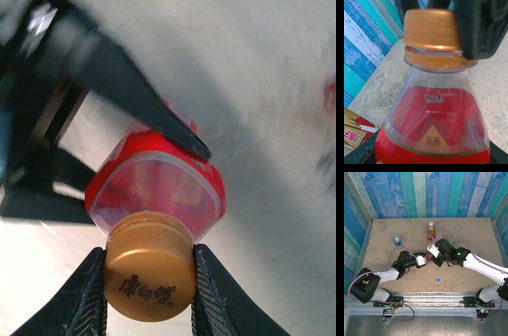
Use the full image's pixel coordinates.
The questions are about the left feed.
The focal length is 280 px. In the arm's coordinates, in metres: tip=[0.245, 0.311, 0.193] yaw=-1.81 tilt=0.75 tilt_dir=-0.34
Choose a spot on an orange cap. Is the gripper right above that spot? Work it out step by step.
Orange cap: at (149, 275)
Spot straight below the gripper: (135, 246)
Gap right in the image ≈ -0.001 m
Gap up in the image ≈ -0.002 m
Image right, in the arm's axes = (cos(yaw), sin(yaw)) = (cos(-1.81), sin(-1.81)) = (-0.237, -0.972)
Image up, in the arm's axes = (-sin(yaw), cos(yaw)) = (0.972, -0.237)
Move = gap right × image right + gap up × image up = -0.001 × (-0.237, -0.972) + (-0.002) × (0.972, -0.237) = (-0.002, 0.001) m
New position = tip + move = (0.245, 0.311) + (-0.002, 0.001) = (0.243, 0.312) m
Distance to move = √((-0.002)² + 0.001²) = 0.002 m
Lined up (within 0.02 m)? 0.002 < 0.02, so yes
